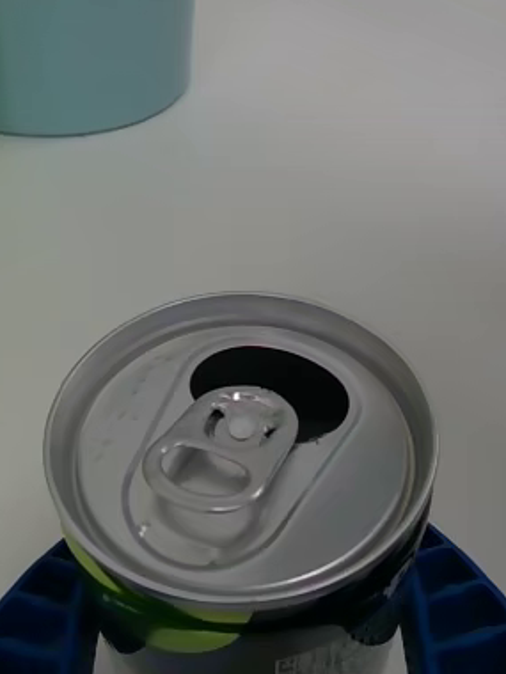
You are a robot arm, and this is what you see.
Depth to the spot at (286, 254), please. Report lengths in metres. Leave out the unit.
0.29

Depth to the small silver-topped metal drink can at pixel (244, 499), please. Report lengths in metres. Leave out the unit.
0.10

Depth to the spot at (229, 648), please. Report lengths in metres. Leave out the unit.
0.09

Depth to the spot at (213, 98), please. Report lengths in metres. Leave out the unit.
0.38

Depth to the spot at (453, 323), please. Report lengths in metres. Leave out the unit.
0.27

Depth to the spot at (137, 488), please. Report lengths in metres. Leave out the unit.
0.10

